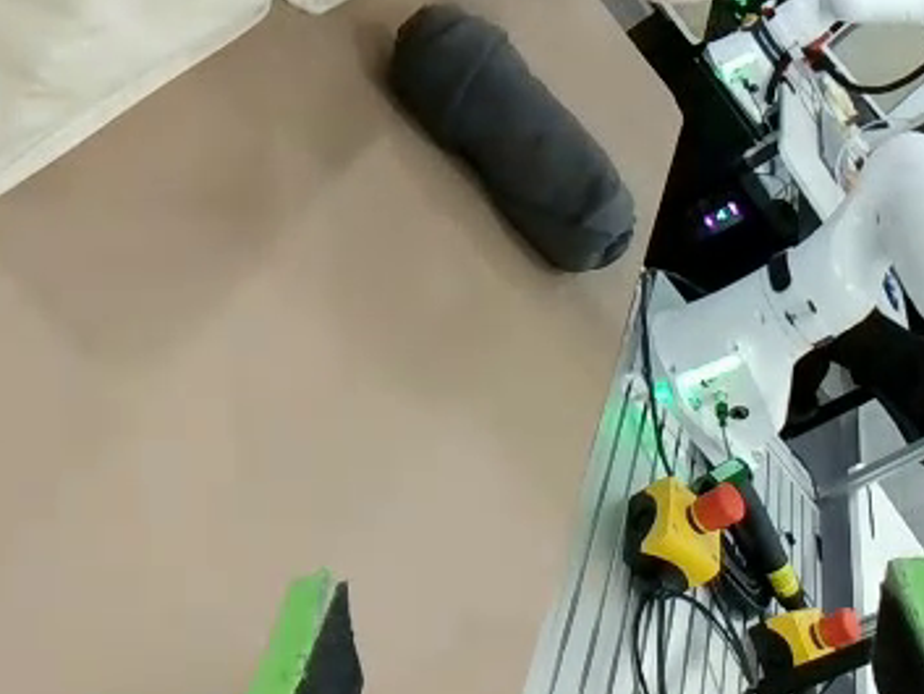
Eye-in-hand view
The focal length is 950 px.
In real life, the dark charcoal towel is about 8 inches long.
From the image, the width of the dark charcoal towel is estimated at 3 inches.
The distance between the lens and the dark charcoal towel is 23 inches.
